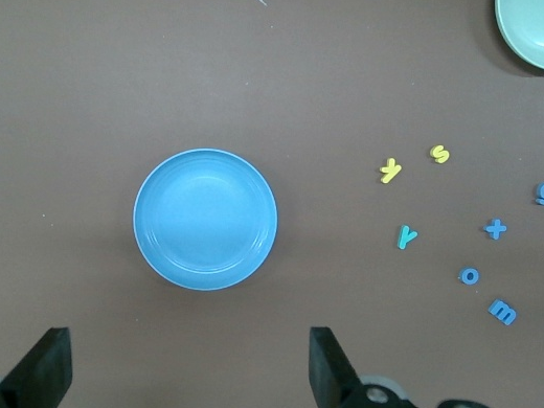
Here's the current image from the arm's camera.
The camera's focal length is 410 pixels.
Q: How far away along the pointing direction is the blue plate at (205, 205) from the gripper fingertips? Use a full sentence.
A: To be level with the blue plate at (205, 205), the gripper must still advance 41 cm.
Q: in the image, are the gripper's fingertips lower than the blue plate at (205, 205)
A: Yes.
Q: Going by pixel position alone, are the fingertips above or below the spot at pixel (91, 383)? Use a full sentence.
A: The fingertips appear above the spot at pixel (91, 383) in the picture.
